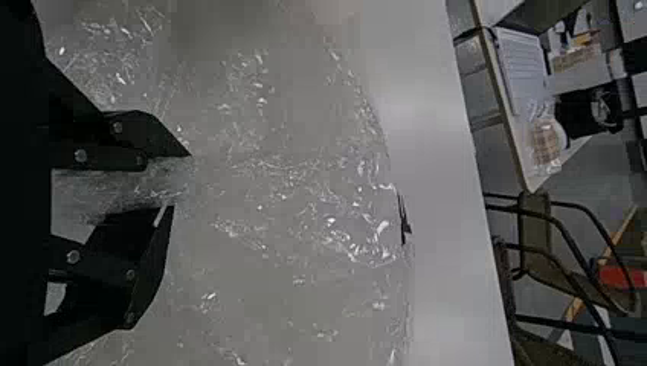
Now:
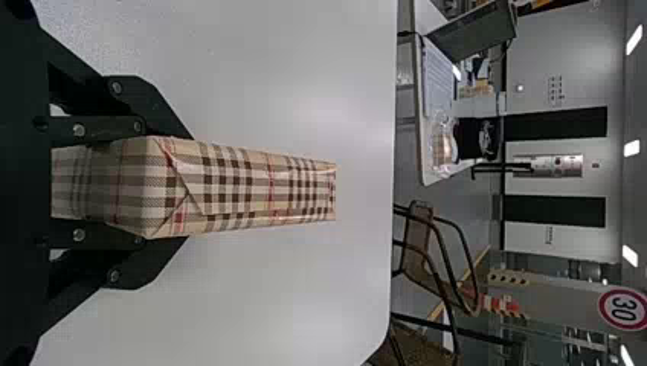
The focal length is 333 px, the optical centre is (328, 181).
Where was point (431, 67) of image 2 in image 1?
[510, 57]
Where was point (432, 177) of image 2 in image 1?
[538, 179]
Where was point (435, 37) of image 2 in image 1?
[509, 22]
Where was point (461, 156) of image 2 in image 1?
[572, 136]
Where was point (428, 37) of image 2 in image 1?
[499, 25]
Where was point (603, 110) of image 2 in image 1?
out of view
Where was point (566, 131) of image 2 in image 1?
out of view
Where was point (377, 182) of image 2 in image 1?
[471, 253]
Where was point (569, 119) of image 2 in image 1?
out of view
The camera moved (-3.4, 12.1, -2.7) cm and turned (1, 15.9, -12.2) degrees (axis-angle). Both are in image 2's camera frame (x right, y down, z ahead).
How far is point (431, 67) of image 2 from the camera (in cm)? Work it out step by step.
Match in image 1: (510, 57)
Lens distortion: small
With the camera's turn undone = (510, 57) rotated by (-1, -15.9, 12.2) degrees = (422, 104)
Shift in y = 104 − 67 = 37 px
Pixels from centre = 104 − 181 = -77 px
Depth = (focal length × move down − pixels from centre × move ahead) ÷ shift = (333 × 12.1 − (-77) × (-2.7)) ÷ 37 = (4029.3 − 207.9) ÷ 37 = 3821.4 ÷ 37 = 103.3 cm
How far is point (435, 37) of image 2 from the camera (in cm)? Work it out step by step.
Match in image 1: (509, 22)
Lens distortion: small
With the camera's turn undone = (509, 22) rotated by (-1, -15.9, 12.2) degrees = (427, 74)
Shift in y = 74 − 37 = 37 px
Pixels from centre = 74 − 181 = -107 px
Depth = (focal length × move down − pixels from centre × move ahead) ÷ shift = (333 × 12.1 − (-107) × (-2.7)) ÷ 37 = (4029.3 − 288.9) ÷ 37 = 3740.4 ÷ 37 = 101.1 cm
